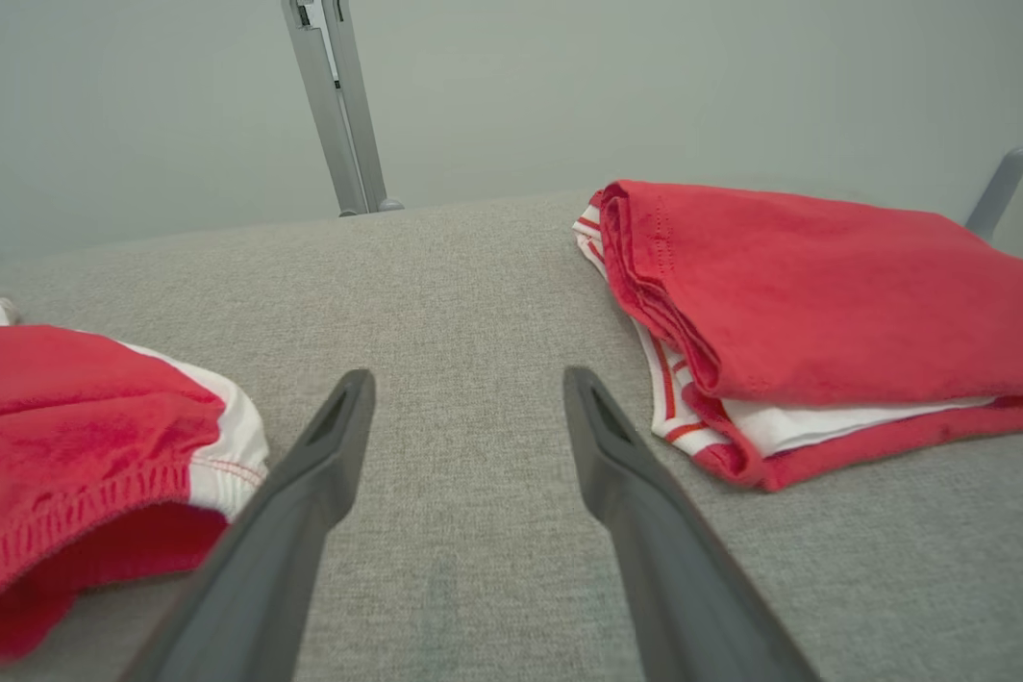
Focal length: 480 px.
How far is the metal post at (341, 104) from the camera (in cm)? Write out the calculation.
Real size: about 7.5 cm
Endpoints: (312, 112), (367, 98)
Size in the image = sqrt((367 - 312)^2 + (112 - 98)^2) = 57 px
Distance from the camera = focal length * real size / size in the image = 480 * 7.5 / 57 = 63.2 cm
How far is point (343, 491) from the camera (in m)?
0.09
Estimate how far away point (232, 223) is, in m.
0.71
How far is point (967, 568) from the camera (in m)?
0.13
